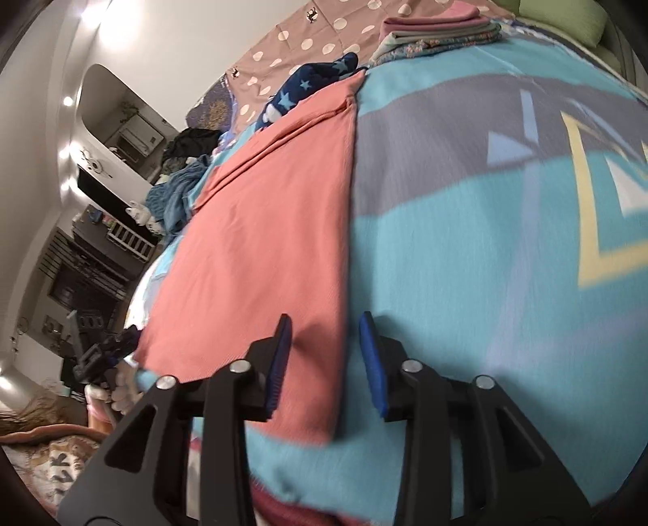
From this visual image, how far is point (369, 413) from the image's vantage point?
0.314 feet

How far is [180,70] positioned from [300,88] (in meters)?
1.608

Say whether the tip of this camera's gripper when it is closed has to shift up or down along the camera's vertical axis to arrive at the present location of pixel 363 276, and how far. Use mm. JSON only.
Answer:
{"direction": "up", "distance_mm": 24}

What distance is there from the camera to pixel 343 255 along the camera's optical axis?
153 millimetres

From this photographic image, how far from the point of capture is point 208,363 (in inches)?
6.55

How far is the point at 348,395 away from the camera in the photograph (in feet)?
0.351

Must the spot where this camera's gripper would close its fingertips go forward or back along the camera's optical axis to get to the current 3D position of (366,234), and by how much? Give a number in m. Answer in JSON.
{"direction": "forward", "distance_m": 0.027}

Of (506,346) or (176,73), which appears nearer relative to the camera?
(506,346)

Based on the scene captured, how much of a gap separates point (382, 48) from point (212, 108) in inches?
55.84

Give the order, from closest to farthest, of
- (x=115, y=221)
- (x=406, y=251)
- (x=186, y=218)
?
(x=406, y=251)
(x=186, y=218)
(x=115, y=221)

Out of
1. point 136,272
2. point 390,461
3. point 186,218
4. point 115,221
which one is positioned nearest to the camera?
point 390,461

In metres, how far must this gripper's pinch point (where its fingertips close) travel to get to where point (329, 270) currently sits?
0.034

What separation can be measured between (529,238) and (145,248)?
194.14 inches

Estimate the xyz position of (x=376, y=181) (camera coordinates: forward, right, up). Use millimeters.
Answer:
(180, 39, 57)

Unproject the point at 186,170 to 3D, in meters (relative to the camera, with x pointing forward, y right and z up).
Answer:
(1.074, -0.704, 0.438)

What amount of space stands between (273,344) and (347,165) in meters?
0.167

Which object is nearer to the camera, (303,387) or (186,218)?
(303,387)

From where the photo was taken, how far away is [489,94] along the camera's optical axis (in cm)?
15.3

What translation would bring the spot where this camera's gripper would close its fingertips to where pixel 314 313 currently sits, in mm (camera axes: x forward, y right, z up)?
(7, -7, 4)

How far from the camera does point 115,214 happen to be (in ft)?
10.333

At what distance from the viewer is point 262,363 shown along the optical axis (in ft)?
0.268

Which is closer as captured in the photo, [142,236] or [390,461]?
[390,461]

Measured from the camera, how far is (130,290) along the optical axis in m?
3.568

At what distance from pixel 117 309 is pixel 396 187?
5257 millimetres

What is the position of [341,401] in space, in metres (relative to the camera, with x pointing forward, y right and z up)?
(0.106, 0.008, -0.071)

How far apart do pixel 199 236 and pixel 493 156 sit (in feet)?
1.253

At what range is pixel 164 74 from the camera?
123.7 centimetres
